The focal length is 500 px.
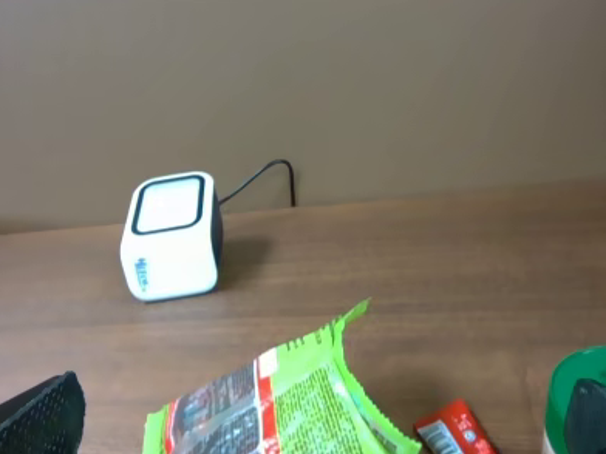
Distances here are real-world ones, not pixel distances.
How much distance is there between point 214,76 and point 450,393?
1.393 feet

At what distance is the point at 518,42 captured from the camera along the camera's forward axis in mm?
510

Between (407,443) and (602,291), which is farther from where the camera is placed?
(602,291)

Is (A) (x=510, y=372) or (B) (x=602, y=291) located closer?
(A) (x=510, y=372)

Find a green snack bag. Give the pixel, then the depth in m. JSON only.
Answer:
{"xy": [285, 420], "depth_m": 0.258}

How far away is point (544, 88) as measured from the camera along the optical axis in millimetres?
528

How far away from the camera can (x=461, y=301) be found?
1.350ft

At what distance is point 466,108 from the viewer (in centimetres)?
55.2

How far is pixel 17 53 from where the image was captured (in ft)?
1.958

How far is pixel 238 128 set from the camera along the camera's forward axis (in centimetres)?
60.4

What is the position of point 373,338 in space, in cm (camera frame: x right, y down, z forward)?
(5.5, 8.7, 38.9)

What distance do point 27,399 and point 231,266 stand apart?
17.61 inches

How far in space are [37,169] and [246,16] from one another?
354 millimetres

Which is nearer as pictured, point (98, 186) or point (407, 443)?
point (407, 443)

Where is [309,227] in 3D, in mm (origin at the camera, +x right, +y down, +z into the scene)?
(9, 1, 580)

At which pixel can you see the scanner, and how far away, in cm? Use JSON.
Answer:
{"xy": [170, 235], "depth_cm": 47.7}

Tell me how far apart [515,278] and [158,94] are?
0.442 m

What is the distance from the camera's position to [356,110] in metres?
0.572

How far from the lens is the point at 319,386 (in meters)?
0.264
